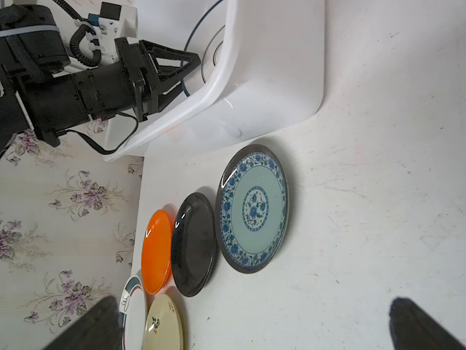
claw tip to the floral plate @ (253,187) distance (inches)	11.6
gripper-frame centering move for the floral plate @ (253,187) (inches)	right: 0.1, down: 5.1
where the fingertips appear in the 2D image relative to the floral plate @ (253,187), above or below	below
